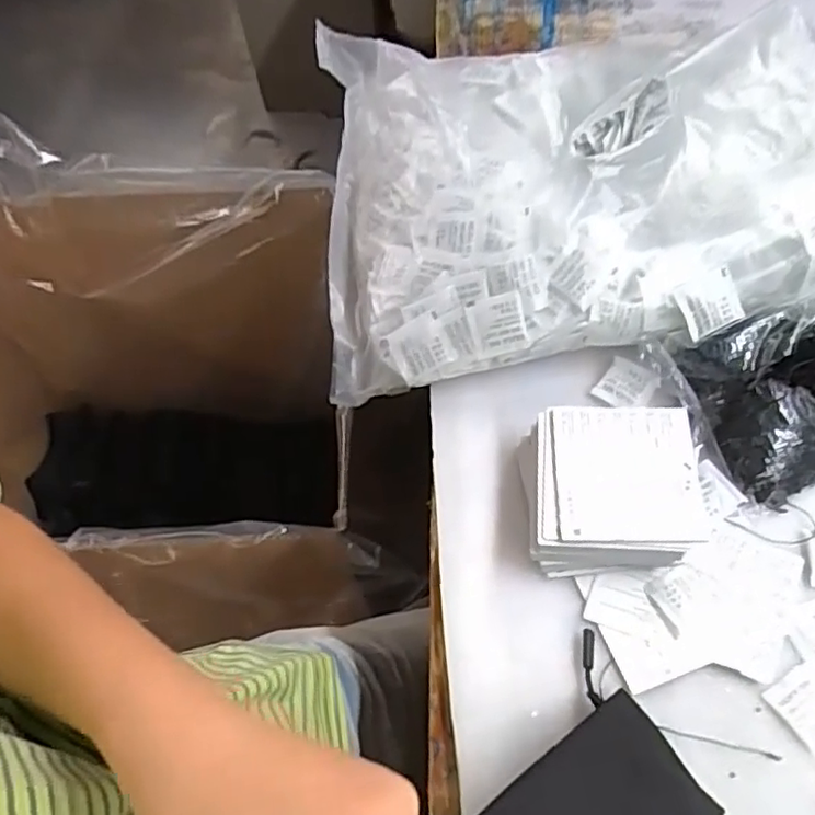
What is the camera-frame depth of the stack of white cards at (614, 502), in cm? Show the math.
Opposite edges: (524, 488), (702, 489)
Physical size across the line of sight ≈ 11.7 cm
Size in the image = √((702 − 524)² + (489 − 488)²) = 178 px
Focal length ≈ 680 px
Depth = focal length × physical size / size in the image = 680 × 11.7 / 178 = 44.7 cm
